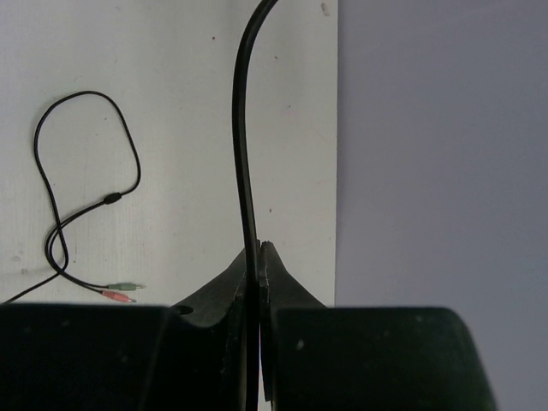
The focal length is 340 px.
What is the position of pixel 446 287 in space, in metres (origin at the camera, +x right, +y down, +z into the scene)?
(0.324, 0.145, 0.627)

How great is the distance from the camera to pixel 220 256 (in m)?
0.536

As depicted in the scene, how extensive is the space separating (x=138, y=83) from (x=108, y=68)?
0.039 m

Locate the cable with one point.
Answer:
[243,154]

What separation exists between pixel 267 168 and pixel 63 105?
0.330 m

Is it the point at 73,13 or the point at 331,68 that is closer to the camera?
the point at 73,13

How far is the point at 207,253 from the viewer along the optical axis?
0.518 m

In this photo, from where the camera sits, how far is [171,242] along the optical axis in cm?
47.4

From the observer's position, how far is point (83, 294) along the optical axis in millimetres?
391

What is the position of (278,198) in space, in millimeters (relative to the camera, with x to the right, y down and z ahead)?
(8, -23, 634)

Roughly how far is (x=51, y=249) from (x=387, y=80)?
0.671 metres

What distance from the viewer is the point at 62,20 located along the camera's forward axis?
37.1 centimetres

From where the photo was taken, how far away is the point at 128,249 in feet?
1.407

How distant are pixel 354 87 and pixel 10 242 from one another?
2.257 feet

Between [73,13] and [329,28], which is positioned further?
[329,28]

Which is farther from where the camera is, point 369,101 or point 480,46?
point 369,101

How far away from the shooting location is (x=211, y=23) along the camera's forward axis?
0.517 meters

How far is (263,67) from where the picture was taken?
23.55 inches
